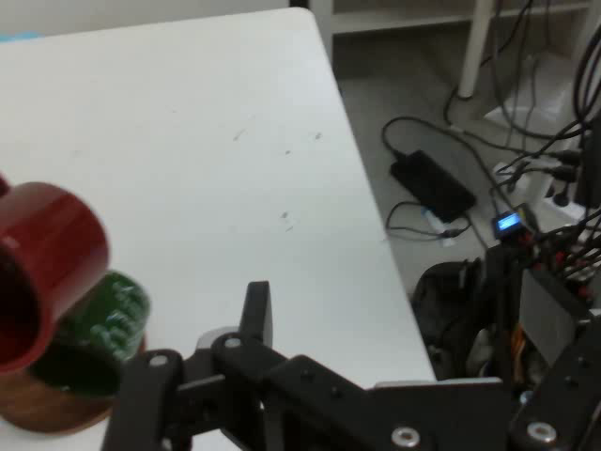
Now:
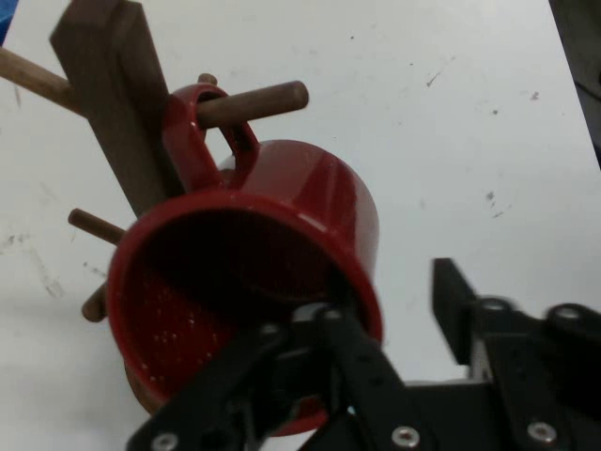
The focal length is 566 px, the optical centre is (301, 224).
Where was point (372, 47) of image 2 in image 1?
[190, 116]
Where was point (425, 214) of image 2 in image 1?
[234, 236]
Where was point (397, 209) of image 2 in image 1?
[212, 236]
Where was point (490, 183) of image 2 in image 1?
[284, 205]
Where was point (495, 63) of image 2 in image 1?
[287, 115]
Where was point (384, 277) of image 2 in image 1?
[201, 289]
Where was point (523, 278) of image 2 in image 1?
[310, 272]
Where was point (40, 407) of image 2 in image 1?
out of view
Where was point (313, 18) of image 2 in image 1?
[141, 100]
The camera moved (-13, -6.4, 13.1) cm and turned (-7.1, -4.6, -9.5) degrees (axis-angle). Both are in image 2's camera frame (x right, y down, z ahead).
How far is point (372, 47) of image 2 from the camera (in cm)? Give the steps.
Same point in image 1: (190, 116)
Lens distortion: small
Without the rotation = (190, 116) rotated by (7.1, 4.6, 9.5) degrees = (259, 29)
Disparity in x = 259 - 372 = -113 px
Pixels from centre = 259 - 301 = -42 px
Depth = (focal length * move right - pixels from centre * move ahead) / disparity = (566 * (-13) - (-42) * 13.1) / (-113) = (-7358 - (-550.2)) / (-113) = -6807.8 / (-113) = 60.2 cm
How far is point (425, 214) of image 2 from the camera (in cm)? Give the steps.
Same point in image 1: (234, 236)
Lens distortion: small
Without the rotation = (234, 236) rotated by (7.1, 4.6, 9.5) degrees = (284, 159)
Disparity in x = 284 - 425 = -141 px
Pixels from centre = 284 - 301 = -17 px
Depth = (focal length * move right - pixels from centre * move ahead) / disparity = (566 * (-13) - (-17) * 13.1) / (-141) = (-7358 - (-222.7)) / (-141) = -7135.3 / (-141) = 50.6 cm
